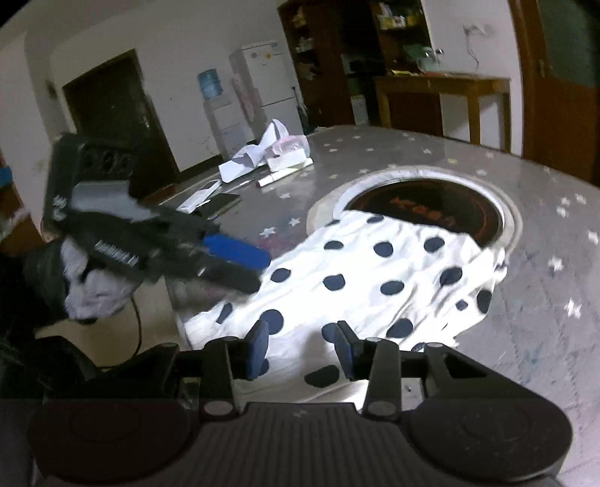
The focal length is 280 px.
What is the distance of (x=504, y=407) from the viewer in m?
0.045

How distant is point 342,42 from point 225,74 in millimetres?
1711

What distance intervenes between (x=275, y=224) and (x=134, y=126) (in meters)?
3.701

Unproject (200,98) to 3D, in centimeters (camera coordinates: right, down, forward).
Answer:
(-135.1, -217.4, 313.0)

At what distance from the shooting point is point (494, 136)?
68.10 inches

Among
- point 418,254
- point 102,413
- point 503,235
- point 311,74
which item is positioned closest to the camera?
point 102,413

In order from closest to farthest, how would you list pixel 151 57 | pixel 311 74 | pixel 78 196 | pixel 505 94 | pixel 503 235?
1. pixel 78 196
2. pixel 503 235
3. pixel 505 94
4. pixel 151 57
5. pixel 311 74

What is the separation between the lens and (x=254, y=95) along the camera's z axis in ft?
10.115

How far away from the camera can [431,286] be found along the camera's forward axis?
21.0 cm

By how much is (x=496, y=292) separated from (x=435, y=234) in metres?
0.090

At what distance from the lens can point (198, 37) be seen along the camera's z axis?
267.6 centimetres

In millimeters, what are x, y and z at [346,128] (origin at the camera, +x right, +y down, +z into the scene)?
(158, -441, 858)

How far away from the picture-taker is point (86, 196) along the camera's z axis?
0.175m

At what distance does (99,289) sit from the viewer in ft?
0.630

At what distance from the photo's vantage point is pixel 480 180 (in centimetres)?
40.7

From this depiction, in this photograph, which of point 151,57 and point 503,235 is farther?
point 151,57

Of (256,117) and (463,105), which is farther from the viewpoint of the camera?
(256,117)

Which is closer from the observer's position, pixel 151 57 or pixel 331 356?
pixel 331 356

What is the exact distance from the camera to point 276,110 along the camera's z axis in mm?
3210

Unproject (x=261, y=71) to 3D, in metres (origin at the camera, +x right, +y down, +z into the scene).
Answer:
(-0.479, -2.345, 2.882)

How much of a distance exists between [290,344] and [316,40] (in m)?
4.055

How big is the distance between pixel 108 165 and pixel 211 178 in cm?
57.0

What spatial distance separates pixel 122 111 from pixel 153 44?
3.351ft
